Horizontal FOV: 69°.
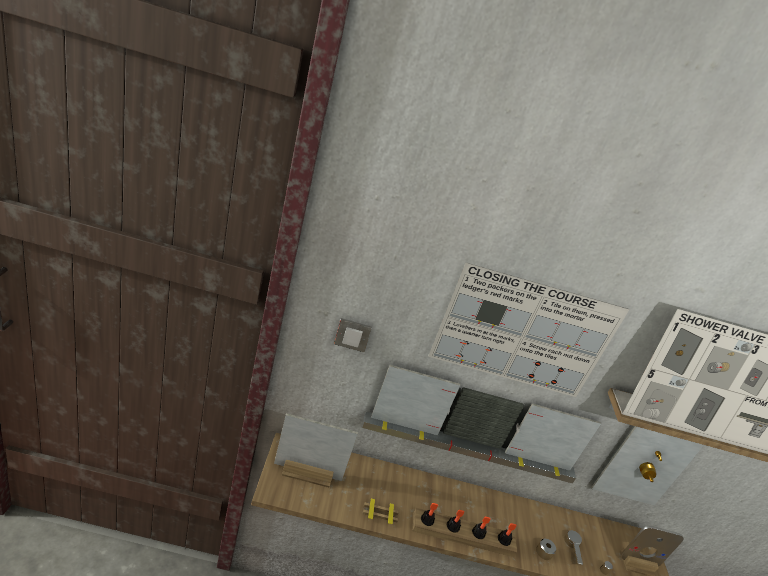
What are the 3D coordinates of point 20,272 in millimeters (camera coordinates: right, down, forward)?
(-982, -42, 1519)

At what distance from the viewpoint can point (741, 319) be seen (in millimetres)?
1363

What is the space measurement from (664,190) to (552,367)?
0.53 meters

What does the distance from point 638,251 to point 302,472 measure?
1058 millimetres

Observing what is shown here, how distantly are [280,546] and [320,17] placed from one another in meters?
1.74

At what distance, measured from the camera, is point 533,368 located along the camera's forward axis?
1494mm

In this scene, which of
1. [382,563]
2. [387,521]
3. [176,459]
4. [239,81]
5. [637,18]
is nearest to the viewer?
[637,18]

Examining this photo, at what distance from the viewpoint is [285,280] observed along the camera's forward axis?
140.5cm

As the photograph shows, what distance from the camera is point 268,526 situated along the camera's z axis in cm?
195.9

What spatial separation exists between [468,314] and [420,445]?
1.616 ft

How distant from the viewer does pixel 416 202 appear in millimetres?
1286

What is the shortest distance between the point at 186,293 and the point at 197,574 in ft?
3.86

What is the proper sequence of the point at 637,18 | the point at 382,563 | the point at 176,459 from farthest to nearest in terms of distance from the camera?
the point at 382,563 → the point at 176,459 → the point at 637,18

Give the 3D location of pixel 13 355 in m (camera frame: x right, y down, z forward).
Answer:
(-1.107, 0.202, 1.680)

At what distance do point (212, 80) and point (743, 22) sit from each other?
1.05 metres

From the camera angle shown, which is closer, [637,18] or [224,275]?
[637,18]

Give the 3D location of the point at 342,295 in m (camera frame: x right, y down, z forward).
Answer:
(-0.106, 0.019, 1.436)

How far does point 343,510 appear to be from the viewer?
1548 millimetres

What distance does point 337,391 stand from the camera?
63.22 inches

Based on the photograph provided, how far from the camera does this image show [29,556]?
76.87 inches

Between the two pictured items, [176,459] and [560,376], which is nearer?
[560,376]

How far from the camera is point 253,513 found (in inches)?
75.96
